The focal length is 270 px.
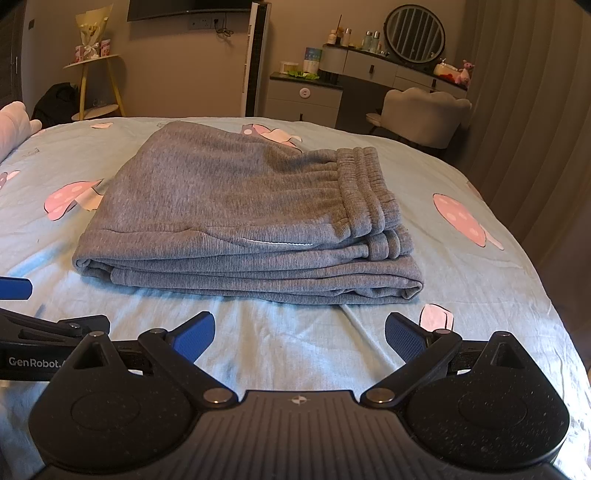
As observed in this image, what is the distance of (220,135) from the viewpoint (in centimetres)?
29.5

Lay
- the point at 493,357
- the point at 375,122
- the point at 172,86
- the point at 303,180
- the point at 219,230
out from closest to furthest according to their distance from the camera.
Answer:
the point at 493,357
the point at 219,230
the point at 303,180
the point at 375,122
the point at 172,86

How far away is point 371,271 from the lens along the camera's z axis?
0.726 feet

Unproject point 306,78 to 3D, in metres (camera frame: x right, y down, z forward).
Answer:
(0.033, -0.956, 1.305)

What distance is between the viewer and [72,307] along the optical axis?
17.1 centimetres

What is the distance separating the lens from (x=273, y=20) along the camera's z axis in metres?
1.246

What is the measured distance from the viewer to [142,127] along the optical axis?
487 mm

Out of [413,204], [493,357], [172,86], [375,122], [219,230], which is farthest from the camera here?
[172,86]

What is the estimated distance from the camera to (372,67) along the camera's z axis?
1.175 m

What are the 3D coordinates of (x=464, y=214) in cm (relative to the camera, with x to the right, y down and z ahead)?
(27.7, -6.4, 40.7)

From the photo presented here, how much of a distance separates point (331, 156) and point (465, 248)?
218 mm

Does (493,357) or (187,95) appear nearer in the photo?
(493,357)

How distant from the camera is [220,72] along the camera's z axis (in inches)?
58.97

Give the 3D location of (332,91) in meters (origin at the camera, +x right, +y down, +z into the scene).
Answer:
(0.171, -0.837, 1.258)

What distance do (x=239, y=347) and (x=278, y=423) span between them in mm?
137

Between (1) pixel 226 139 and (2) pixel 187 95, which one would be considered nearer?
(1) pixel 226 139

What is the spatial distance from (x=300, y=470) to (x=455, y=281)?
295 mm

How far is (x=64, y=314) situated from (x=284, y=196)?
225mm

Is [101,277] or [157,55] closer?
[101,277]

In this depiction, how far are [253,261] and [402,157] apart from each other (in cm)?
48.0

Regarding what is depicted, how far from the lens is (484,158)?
1.151m

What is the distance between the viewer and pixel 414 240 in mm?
319

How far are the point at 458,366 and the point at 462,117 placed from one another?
149.8 centimetres
